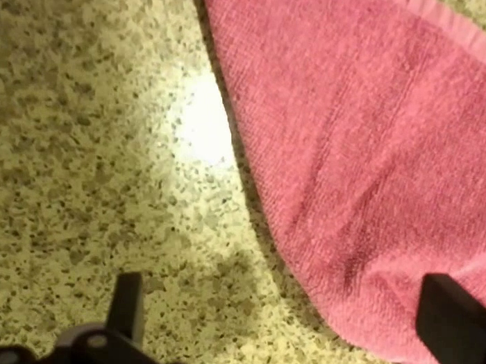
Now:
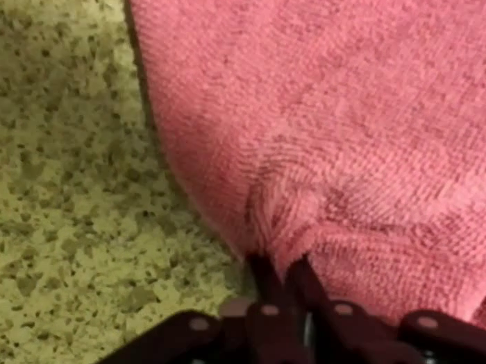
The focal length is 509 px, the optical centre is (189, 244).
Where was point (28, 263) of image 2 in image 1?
[81, 242]
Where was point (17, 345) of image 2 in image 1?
[57, 297]
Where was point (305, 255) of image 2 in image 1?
moved
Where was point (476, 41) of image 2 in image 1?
[416, 180]
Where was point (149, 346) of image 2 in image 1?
on the gripper
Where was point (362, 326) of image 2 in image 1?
on the gripper
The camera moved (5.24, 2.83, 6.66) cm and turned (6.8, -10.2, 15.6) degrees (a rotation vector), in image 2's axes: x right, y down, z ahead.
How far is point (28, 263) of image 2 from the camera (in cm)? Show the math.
In image 1: (81, 242)
Lens distortion: small
With the camera's turn undone = (81, 242) rotated by (-6.8, 10.2, -15.6) degrees = (183, 318)
Parallax in x = 183 - 28 = 155 px
Pixels from centre = 183 - 189 = -6 px
Depth = (focal length · move right - pixels from centre · move ahead) / parallax = (509 · 5.24 - (-6) · 6.66) / 155 = (2667.16 - (-39.96)) / 155 = 2707.12 / 155 = 17.5 cm
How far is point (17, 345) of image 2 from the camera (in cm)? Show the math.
In image 1: (57, 297)
Lens distortion: small
With the camera's turn undone = (57, 297) rotated by (-6.8, 10.2, -15.6) degrees = (175, 378)
Parallax in x = 175 - 17 = 158 px
Pixels from centre = 175 - 189 = -14 px
Depth = (focal length · move right - pixels from centre · move ahead) / parallax = (509 · 5.24 - (-14) · 6.66) / 158 = (2667.16 - (-93.24)) / 158 = 2760.4 / 158 = 17.5 cm
